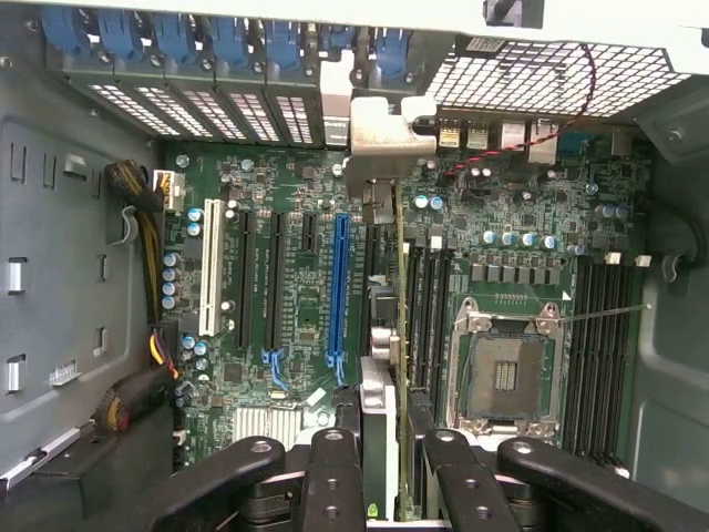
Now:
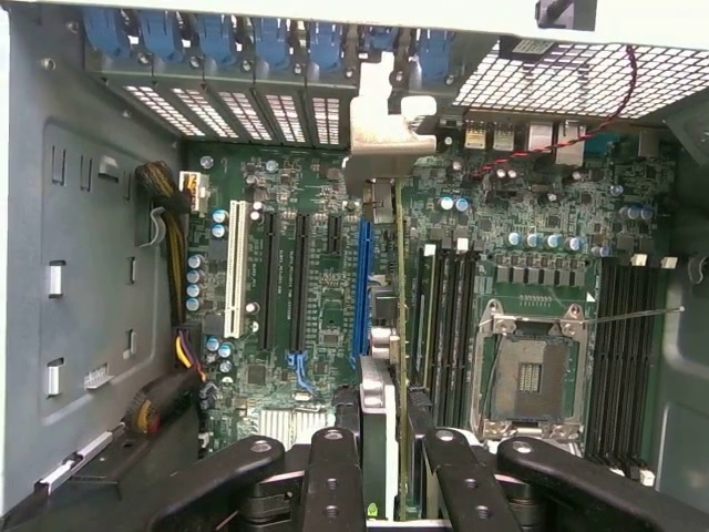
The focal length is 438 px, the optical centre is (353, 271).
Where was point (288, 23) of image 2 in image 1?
[246, 22]
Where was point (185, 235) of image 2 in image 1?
[161, 234]
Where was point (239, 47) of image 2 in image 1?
[199, 46]
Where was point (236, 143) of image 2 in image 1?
[212, 142]
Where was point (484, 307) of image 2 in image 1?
[460, 305]
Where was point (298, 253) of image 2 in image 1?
[273, 251]
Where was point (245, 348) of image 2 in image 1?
[221, 346]
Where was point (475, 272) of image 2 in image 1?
[450, 270]
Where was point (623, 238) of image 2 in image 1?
[598, 237]
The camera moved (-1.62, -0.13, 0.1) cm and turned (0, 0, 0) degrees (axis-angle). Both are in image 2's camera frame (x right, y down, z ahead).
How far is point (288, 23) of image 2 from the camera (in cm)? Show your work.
Same point in image 1: (246, 22)
Lens distortion: small
Corrected for the turn = (246, 22) rotated by (0, 0, 0) degrees = (246, 22)
Parallax in x = 246 - 288 = -42 px
Pixels from centre = 246 - 353 = -107 px
Depth = (focal length * move right - pixels from centre * move ahead) / parallax = (438 * (-1.62) - (-107) * 0.1) / (-42) = (-709.56 - (-10.7)) / (-42) = -698.86 / (-42) = 16.6 cm
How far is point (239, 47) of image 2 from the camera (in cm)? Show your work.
Same point in image 1: (199, 46)
Lens distortion: small
Corrected for the turn = (199, 46) rotated by (0, 0, 0) degrees = (199, 46)
Parallax in x = 199 - 239 = -40 px
Pixels from centre = 199 - 353 = -154 px
Depth = (focal length * move right - pixels from centre * move ahead) / parallax = (438 * (-1.62) - (-154) * 0.1) / (-40) = (-709.56 - (-15.4)) / (-40) = -694.16 / (-40) = 17.4 cm
